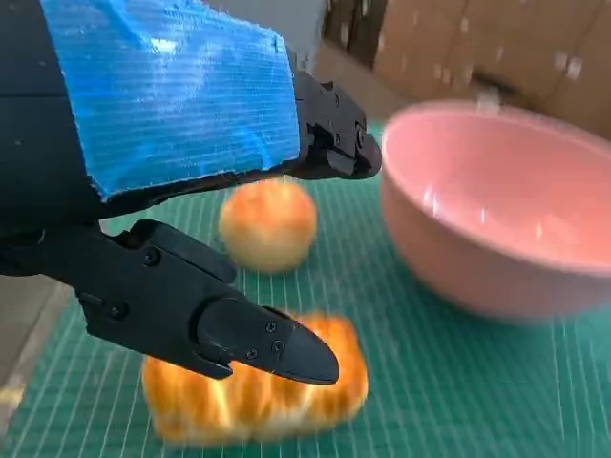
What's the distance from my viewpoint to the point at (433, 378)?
230 mm
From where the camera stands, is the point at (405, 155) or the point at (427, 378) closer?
The point at (427, 378)
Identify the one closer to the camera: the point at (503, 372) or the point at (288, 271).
The point at (503, 372)
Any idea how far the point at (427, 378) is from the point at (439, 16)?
2240 mm
